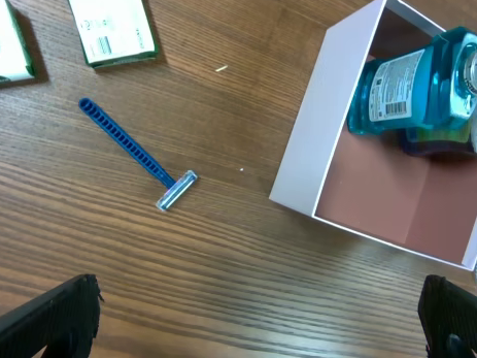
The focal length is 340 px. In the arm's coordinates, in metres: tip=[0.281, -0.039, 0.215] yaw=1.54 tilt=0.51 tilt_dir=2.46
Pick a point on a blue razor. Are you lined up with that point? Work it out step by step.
Blue razor: at (176, 187)
Where the gripper would land: (181, 197)
Offset right in the image ≈ -0.004 m
Offset up in the image ≈ 0.010 m
Image right, in the arm's axes = (cos(yaw), sin(yaw)) = (cos(1.54), sin(1.54)) = (0.031, 1.000)
Image up, in the arm's axes = (-sin(yaw), cos(yaw)) = (-1.000, 0.031)
Move = offset right · image right + offset up · image up = -0.004 · (0.031, 1.000) + 0.010 · (-1.000, 0.031) = (-0.010, -0.004) m
New position = tip + move = (0.281, -0.039) + (-0.010, -0.004) = (0.271, -0.043) m
Distance to move = √((-0.010)² + (-0.004)²) = 0.011 m
Lined up (within 0.02 m)? 0.011 < 0.02, so yes
